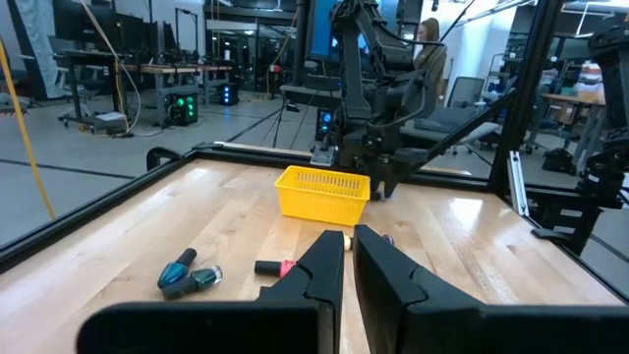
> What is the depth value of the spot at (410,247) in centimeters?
47.5
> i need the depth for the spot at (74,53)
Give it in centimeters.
354.9
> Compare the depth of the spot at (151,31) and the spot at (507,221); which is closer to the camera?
spot at (507,221)
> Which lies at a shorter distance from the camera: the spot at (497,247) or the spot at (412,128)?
spot at (497,247)
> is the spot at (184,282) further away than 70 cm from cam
No.
